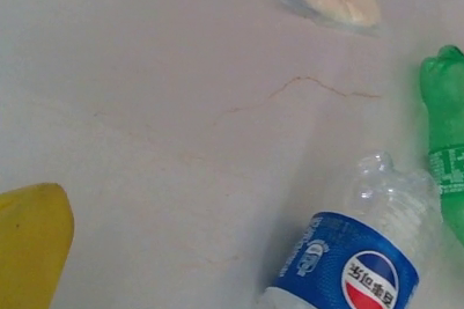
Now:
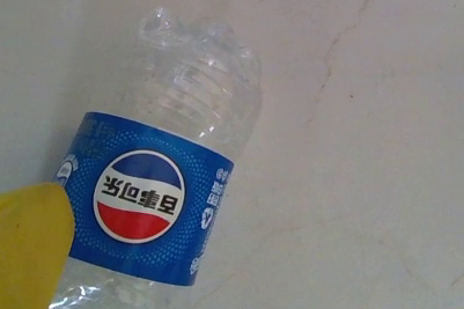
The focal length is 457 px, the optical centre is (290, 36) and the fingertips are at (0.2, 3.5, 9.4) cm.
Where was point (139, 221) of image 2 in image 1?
[371, 304]
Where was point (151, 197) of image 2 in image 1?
[378, 289]
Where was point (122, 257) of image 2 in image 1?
out of view
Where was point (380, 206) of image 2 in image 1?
out of view
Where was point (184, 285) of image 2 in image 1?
out of view
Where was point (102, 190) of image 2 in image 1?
[348, 272]
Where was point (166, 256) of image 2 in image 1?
out of view
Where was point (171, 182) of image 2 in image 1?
[391, 282]
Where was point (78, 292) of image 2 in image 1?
out of view
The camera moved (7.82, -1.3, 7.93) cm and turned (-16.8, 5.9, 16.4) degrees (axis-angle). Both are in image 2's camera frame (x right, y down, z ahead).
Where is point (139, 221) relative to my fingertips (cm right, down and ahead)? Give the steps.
Same point in image 1: (371, 304)
Lens distortion: small
Corrected for the turn = (371, 304) rotated by (16.8, -5.9, -16.4) degrees = (363, 123)
Shift in x = 363 - 139 = 224 px
Pixels from centre = 363 - 290 = 73 px
Depth = (focal length × move right - pixels from centre × move ahead) / shift = (457 × 7.82 - 73 × 7.93) / 224 = (3573.74 - 578.89) / 224 = 2994.85 / 224 = 13.4 cm
Right of the camera = (x - centre x) × depth / focal length = (139 - 290) × 13.4 / 457 = -4.4 cm
Down from the camera = (y - centre y) × depth / focal length = (221 - 36) × 13.4 / 457 = 5.4 cm
From the fingertips = (right, down, depth) - fingertips = (-4.4, 5.4, 13.4) - (0.2, 3.5, 9.4) = (-4.6, 1.9, 4.0) cm
Between the fingers? no
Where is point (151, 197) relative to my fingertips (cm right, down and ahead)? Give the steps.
Same point in image 1: (378, 289)
Lens distortion: small
Corrected for the turn = (378, 289) rotated by (16.8, -5.9, -16.4) degrees = (366, 109)
Shift in x = 366 - 151 = 215 px
Pixels from centre = 366 - 290 = 76 px
Depth = (focal length × move right - pixels from centre × move ahead) / shift = (457 × 7.82 - 76 × 7.93) / 215 = (3573.74 - 602.68) / 215 = 2971.06 / 215 = 13.8 cm
Right of the camera = (x - centre x) × depth / focal length = (151 - 290) × 13.8 / 457 = -4.2 cm
Down from the camera = (y - centre y) × depth / focal length = (197 - 36) × 13.8 / 457 = 4.9 cm
From the fingertips = (right, down, depth) - fingertips = (-4.2, 4.9, 13.8) - (0.2, 3.5, 9.4) = (-4.4, 1.4, 4.4) cm
Between the fingers? no
